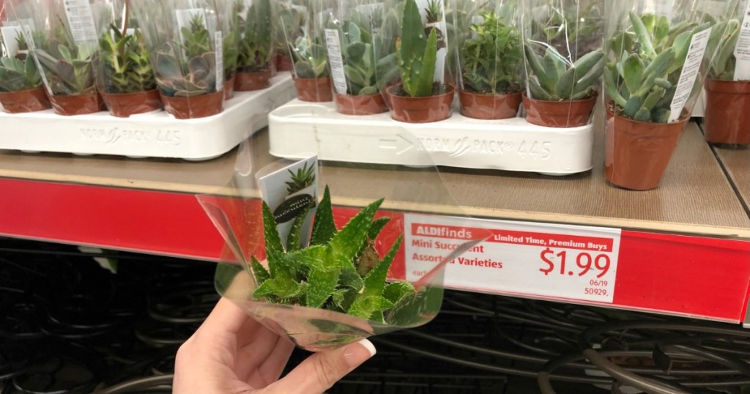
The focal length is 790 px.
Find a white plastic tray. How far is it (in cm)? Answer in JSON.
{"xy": [428, 138], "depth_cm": 65.9}
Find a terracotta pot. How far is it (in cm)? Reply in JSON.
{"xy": [639, 151], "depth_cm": 59.1}
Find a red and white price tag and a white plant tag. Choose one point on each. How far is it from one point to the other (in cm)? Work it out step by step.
Red and white price tag: pixel (517, 256), depth ~ 57.3 cm
White plant tag: pixel (689, 72), depth ~ 55.9 cm
Offset across the image ~ 17.7 cm
Depth offset = 57.3 - 55.9 = 1.4 cm
Straight-line distance = sqrt(offset across the image**2 + depth offset**2) = sqrt(17.7**2 + 1.4**2) = 17.8 cm
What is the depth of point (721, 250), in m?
0.528
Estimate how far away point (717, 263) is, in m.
0.530
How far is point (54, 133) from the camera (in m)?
0.755
